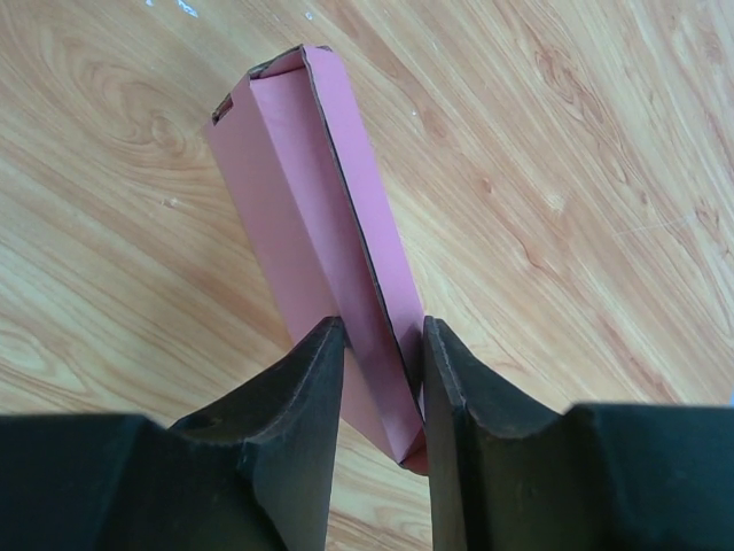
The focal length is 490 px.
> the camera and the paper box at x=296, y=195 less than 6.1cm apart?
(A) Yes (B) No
(B)
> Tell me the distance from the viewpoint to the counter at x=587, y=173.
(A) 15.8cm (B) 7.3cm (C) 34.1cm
(C)
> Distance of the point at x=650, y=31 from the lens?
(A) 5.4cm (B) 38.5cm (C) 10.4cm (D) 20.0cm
(B)
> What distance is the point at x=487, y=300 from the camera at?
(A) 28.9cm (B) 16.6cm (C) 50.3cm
(A)
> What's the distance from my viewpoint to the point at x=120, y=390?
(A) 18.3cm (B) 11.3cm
(A)
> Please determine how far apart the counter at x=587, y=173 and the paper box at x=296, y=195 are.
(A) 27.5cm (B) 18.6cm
(A)
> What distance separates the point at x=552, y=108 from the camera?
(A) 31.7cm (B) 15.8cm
(A)
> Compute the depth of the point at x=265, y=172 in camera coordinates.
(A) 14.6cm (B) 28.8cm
(A)
